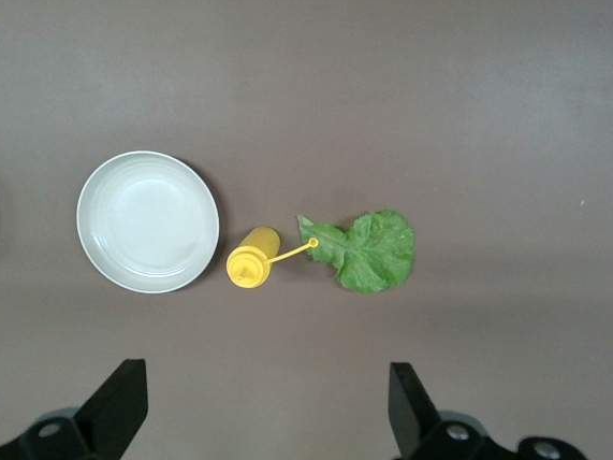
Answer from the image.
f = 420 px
To tow the cream-white plate at <147, 211> closer to the centre of the photo, which side of it should the rope be tied to, right or left? -> Right
Using clock directions with 12 straight ahead, is the cream-white plate at <147, 211> nearer 3 o'clock or 9 o'clock for someone behind the camera facing the same way? -> 9 o'clock
